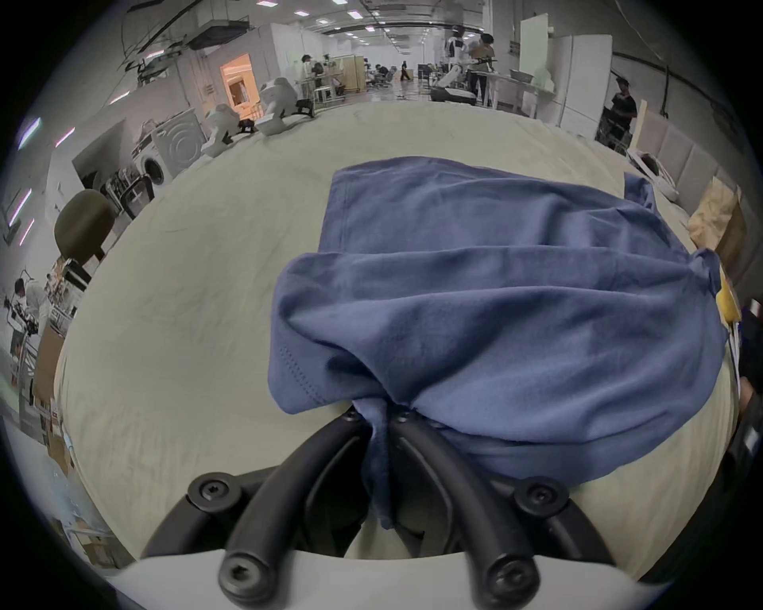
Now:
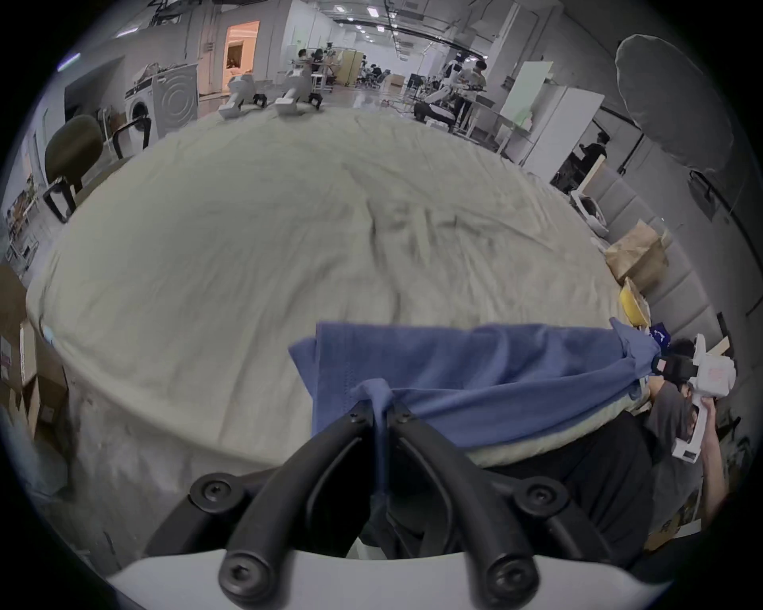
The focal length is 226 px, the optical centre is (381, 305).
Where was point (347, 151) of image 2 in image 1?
[331, 157]
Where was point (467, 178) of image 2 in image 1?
[521, 155]
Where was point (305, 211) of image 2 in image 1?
[235, 306]
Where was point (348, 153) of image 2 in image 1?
[331, 161]
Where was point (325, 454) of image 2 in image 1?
on the gripper
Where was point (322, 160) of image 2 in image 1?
[290, 183]
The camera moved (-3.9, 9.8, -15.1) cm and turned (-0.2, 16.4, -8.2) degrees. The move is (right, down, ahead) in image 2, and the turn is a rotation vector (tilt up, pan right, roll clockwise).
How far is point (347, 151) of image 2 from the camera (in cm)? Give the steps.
In image 1: (331, 157)
Lens distortion: too large to triangulate
Estimated depth ~ 38.0 cm
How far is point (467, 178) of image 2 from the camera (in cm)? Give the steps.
In image 1: (521, 155)
Lens distortion: too large to triangulate
Estimated depth ~ 45.5 cm
